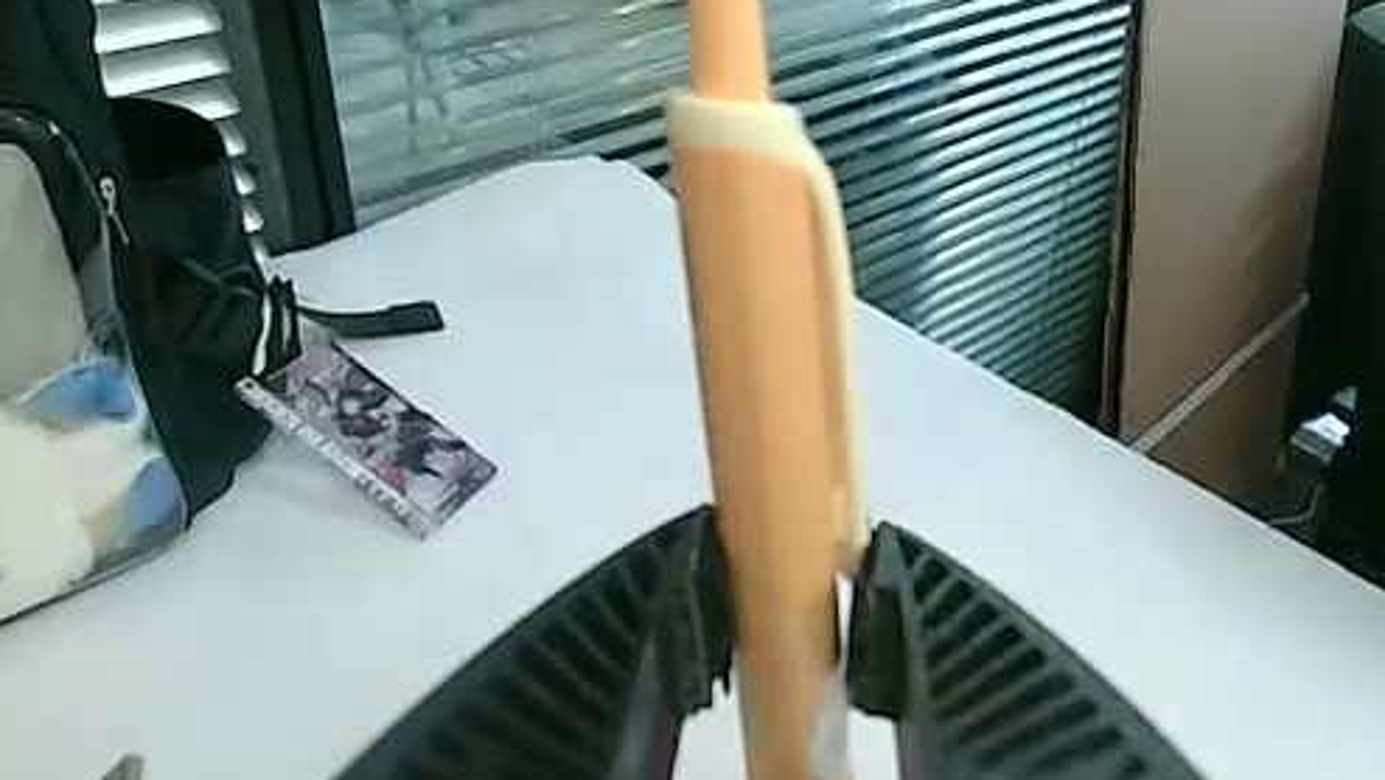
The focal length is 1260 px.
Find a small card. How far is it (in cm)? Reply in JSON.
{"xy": [377, 425], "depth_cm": 53.0}
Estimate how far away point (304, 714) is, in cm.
44.0
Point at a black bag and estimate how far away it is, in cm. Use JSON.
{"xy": [65, 209], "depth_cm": 42.3}
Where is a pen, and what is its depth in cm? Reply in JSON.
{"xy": [763, 512], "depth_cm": 12.8}
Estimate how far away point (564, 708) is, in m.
0.101
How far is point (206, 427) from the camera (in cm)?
49.7
